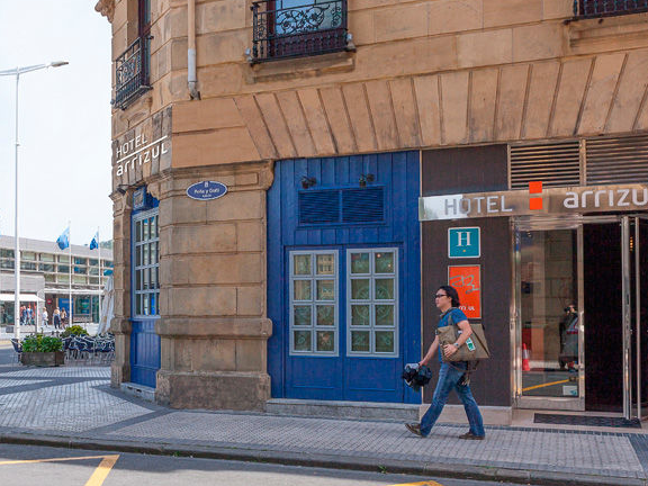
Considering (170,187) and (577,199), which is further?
(170,187)

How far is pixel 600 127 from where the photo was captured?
10504 millimetres

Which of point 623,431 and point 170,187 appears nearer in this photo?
point 623,431

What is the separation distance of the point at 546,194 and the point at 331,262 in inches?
123

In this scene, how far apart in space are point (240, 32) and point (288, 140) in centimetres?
179

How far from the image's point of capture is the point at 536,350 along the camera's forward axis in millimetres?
11297

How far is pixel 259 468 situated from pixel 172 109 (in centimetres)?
612

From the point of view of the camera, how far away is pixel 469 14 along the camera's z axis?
11.0m

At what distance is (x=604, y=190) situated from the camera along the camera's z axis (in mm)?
10455

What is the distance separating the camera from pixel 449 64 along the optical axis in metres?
11.1

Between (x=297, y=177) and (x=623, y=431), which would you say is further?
(x=297, y=177)

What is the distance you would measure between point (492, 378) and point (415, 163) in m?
3.02

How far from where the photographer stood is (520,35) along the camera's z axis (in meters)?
10.8

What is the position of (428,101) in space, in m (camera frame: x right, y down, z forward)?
(1.39, -1.89, 11.21)

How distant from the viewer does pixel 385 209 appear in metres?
11.6

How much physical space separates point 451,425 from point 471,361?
151 centimetres

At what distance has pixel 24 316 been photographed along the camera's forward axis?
6649 centimetres

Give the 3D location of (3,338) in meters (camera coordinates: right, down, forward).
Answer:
(-17.86, 5.31, 46.02)

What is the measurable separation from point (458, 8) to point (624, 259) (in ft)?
12.8

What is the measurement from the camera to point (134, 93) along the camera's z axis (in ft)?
45.5

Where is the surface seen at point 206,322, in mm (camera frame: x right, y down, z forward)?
(-1729, 1165, 12238)
